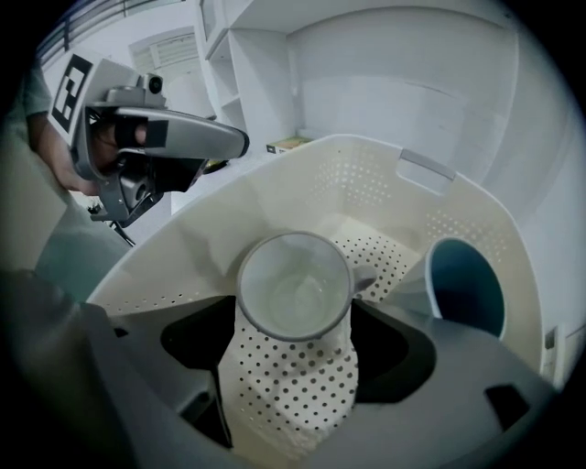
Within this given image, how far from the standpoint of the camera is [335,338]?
0.133 metres

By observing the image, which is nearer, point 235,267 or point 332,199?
point 235,267

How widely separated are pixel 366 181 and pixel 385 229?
0.292 ft

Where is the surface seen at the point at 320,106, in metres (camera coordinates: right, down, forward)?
(0.100, -0.477, 0.412)

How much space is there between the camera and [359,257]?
7.75 inches

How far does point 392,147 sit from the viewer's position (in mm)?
138

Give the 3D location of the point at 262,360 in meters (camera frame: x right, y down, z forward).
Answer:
(-0.036, 0.145, 0.122)

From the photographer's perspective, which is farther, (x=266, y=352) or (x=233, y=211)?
(x=266, y=352)

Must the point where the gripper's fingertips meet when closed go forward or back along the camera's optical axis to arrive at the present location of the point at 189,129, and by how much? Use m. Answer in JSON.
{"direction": "back", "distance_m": 0.040}

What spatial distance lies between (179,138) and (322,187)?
0.167 m

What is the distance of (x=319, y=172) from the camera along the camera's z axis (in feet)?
0.550

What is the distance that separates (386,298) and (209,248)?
208 millimetres

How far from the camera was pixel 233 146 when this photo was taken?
91 millimetres

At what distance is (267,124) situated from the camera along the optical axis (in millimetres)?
460

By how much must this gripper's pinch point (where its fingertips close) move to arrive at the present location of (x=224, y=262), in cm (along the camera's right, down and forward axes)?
(-5.6, -2.6, 0.9)

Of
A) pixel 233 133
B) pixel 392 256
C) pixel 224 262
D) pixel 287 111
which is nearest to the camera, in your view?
pixel 233 133

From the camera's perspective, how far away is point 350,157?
0.181 m

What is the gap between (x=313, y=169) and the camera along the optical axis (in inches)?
6.20

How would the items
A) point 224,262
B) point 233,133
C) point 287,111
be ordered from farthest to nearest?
point 287,111 > point 224,262 > point 233,133

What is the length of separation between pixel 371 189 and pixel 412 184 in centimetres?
6.1

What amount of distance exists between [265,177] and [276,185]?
0.054ft

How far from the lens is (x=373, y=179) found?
0.598 feet

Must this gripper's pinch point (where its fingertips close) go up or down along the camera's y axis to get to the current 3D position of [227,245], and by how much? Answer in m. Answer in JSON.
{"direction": "up", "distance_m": 0.042}

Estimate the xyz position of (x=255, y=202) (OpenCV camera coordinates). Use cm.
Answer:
(-3.4, -2.6, 11.7)

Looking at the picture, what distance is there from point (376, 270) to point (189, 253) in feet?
0.725

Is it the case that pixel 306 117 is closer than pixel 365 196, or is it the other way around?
pixel 365 196

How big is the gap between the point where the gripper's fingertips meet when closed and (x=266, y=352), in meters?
0.090
